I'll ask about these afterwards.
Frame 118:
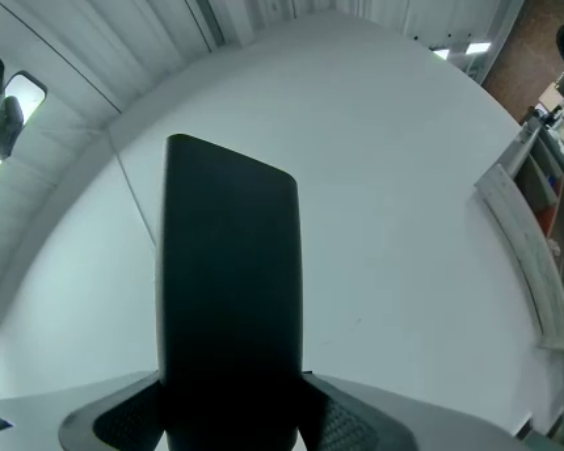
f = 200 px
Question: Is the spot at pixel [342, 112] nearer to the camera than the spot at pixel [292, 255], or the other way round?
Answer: the spot at pixel [292, 255]

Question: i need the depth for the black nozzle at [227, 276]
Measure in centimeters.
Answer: 8.9 centimeters

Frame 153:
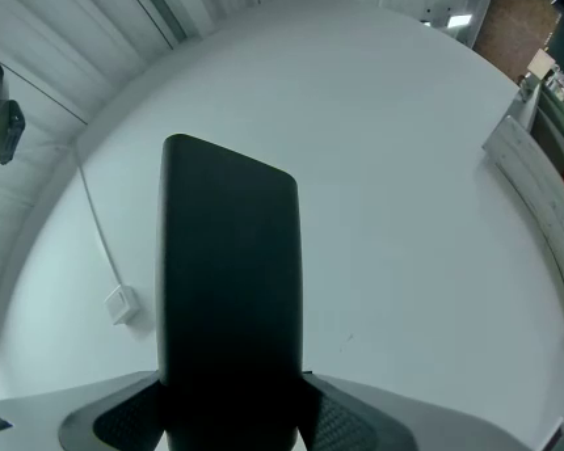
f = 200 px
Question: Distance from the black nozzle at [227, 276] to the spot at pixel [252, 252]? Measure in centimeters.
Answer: 1.8 centimeters

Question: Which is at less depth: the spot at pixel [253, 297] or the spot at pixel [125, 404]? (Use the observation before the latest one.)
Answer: the spot at pixel [125, 404]

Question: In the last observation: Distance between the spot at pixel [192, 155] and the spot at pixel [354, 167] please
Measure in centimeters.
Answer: 49.2 centimeters

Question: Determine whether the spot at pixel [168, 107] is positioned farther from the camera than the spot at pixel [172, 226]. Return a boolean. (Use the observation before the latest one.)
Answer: true

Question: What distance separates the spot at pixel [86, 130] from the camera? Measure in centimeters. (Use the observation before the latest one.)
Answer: 89.3 centimeters

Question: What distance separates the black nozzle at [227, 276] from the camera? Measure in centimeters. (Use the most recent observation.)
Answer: 8.9 centimeters

